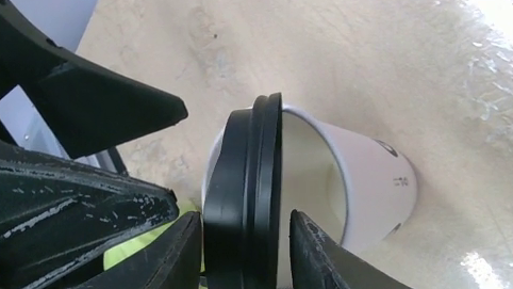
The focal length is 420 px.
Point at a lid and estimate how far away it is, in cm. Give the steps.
Location: (245, 183)
Edges: (203, 207), (279, 210)
Size in pixels = √((279 − 203)² + (210 − 207)²) = 76 px
Actual size ≈ 2.4 cm
Depth = focal length × actual size ÷ size in pixels = 420 × 2.4 ÷ 76 = 13.3 cm
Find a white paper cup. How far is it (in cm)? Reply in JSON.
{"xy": [344, 178], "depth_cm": 16.6}
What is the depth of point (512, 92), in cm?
22.2
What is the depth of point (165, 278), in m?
0.087
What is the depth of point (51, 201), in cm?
14.7
